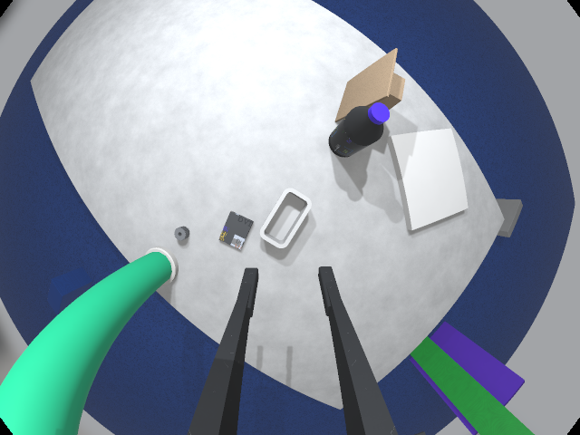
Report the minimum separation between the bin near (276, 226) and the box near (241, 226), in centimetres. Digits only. 2.0
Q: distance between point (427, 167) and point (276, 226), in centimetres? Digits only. 37.9
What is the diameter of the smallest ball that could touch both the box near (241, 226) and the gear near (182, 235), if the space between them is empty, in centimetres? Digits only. 7.0
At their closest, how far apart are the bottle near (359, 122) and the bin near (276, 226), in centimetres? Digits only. 11.6
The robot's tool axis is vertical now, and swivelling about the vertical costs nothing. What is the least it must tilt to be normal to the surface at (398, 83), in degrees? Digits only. 0
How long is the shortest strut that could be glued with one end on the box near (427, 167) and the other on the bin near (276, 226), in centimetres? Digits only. 22.0
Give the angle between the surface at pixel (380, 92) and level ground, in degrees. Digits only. 77
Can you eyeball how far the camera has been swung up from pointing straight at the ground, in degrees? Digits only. 6
